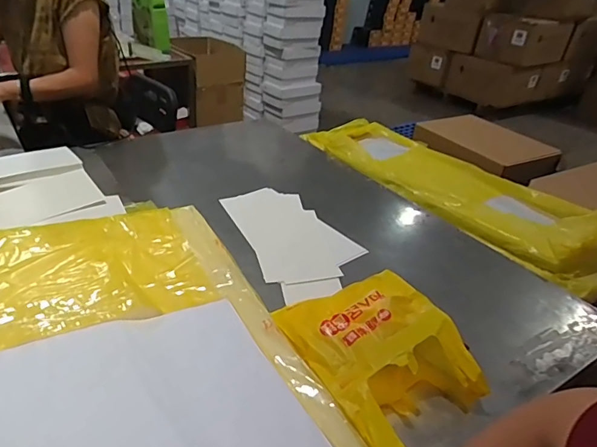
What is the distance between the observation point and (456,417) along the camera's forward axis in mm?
625

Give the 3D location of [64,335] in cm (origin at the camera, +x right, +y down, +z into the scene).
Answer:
(-31.6, 15.1, 58.5)

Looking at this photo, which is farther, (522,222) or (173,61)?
(173,61)

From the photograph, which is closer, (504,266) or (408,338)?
(408,338)

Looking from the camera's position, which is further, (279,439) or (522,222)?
(522,222)

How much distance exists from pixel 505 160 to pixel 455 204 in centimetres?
37.1

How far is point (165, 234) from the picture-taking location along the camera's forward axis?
0.84 metres

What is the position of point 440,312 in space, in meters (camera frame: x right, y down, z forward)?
(0.205, 0.130, 0.674)

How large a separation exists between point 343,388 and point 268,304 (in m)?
0.25

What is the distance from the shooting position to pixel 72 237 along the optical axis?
0.79 m

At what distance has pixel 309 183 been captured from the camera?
1.28 m

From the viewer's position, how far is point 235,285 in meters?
0.74

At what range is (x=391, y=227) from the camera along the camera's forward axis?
42.87 inches

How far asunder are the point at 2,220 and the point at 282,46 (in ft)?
7.25

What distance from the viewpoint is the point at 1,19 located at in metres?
1.41

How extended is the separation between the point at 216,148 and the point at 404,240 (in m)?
0.63

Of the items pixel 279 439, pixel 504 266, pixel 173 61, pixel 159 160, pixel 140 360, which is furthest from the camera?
pixel 173 61

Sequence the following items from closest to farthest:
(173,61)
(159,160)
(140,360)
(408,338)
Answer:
(140,360) → (408,338) → (159,160) → (173,61)

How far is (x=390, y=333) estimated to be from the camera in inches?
25.95

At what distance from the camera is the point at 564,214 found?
113.2 cm

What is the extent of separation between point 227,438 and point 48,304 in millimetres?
334

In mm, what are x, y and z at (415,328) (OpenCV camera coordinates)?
(164, 150, 655)

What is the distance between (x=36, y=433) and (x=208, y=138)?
1.01 meters
